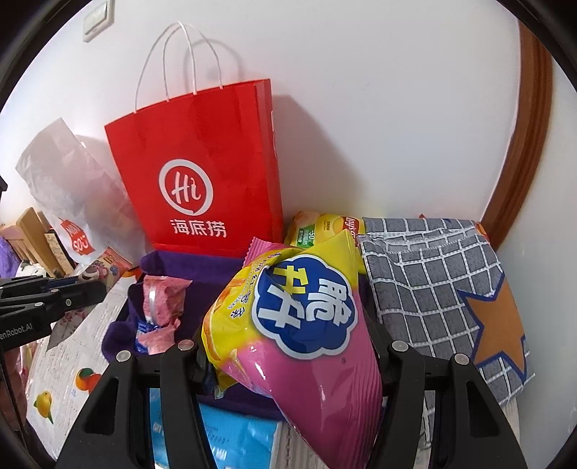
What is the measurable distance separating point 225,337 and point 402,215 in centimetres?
41.0

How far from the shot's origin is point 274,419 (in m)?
0.164

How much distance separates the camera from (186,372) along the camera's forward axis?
0.203ft

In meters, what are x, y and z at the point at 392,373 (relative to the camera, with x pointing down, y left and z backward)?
(0.046, -0.036, -0.065)

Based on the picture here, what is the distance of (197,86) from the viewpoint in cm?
24.9

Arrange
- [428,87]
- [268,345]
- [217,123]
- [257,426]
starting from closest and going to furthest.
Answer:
[268,345] < [257,426] < [217,123] < [428,87]

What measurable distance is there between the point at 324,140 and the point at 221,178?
0.170 m

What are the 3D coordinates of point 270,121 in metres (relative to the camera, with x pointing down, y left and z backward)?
(-0.152, 0.028, -0.242)

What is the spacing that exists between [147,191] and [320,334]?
0.310 meters

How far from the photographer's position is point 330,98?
0.867 ft

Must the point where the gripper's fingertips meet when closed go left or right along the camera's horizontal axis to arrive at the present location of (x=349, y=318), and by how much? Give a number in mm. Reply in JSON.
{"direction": "right", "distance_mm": 19}

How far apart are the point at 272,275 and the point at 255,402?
20.1 centimetres

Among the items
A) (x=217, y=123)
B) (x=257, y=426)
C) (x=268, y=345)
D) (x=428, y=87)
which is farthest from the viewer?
(x=428, y=87)

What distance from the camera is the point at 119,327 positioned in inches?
9.18

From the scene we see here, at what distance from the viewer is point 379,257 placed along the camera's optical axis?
288mm

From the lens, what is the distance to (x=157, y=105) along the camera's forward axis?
0.578ft

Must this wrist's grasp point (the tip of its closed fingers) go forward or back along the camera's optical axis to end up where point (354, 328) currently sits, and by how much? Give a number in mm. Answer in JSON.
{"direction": "back", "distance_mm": 55}

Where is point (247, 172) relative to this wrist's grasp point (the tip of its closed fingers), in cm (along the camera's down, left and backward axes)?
(-11.7, 5.1, -10.4)

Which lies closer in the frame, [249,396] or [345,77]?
[249,396]

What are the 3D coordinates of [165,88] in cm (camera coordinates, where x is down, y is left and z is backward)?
(-24.7, 20.0, -24.2)

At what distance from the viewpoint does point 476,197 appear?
34.1 cm

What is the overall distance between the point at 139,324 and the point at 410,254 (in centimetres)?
41.2

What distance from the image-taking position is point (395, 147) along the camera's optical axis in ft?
1.005

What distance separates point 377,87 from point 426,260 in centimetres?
27.2

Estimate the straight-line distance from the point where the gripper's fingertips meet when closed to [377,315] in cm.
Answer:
15.3

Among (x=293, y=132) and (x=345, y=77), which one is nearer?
(x=345, y=77)

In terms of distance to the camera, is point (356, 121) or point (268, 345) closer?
point (268, 345)
